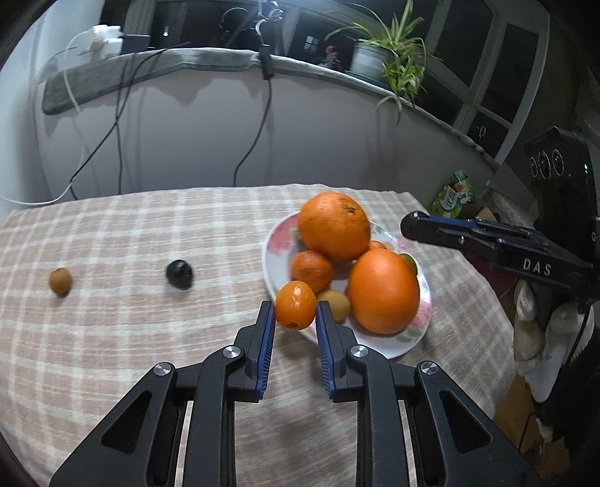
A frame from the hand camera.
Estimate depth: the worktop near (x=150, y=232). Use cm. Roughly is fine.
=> 22 centimeters.
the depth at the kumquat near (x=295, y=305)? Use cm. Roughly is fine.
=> 12 centimeters.
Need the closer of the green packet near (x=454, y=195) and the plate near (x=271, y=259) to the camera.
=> The plate.
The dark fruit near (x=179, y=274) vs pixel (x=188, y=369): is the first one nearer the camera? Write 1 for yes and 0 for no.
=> 0
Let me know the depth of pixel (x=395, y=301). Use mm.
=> 161 millimeters.
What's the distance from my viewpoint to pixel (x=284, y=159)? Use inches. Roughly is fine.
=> 19 inches.
